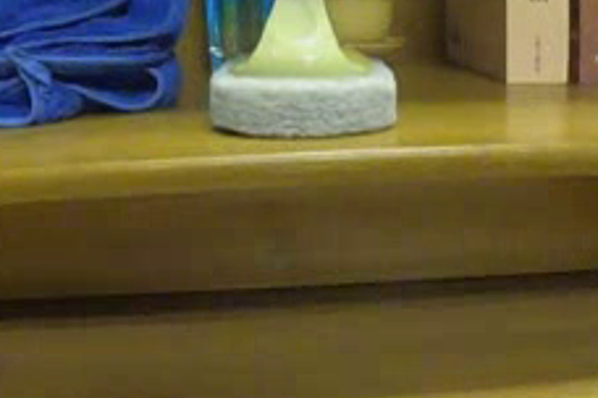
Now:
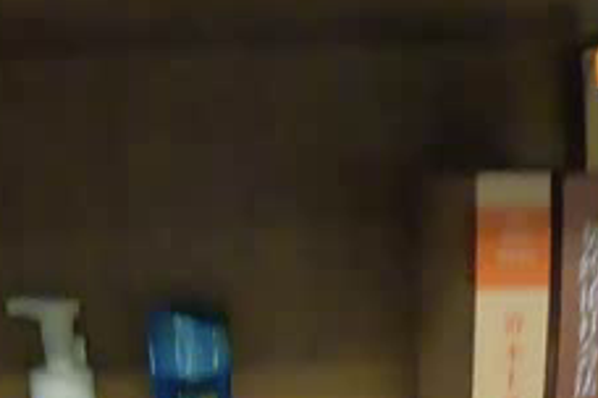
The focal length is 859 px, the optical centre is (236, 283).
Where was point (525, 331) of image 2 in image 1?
out of view
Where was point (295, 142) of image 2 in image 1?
out of view
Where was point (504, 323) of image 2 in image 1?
out of view
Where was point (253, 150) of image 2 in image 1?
out of view
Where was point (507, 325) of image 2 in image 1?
out of view
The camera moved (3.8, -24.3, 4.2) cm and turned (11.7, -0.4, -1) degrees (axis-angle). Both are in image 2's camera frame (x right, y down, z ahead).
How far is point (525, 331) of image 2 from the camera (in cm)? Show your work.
Match in image 1: out of view, so can't triangulate
Depth by eye ≈ 42.0 cm
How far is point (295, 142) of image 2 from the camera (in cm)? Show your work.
Match in image 1: out of view, so can't triangulate
Depth by eye ≈ 57.3 cm
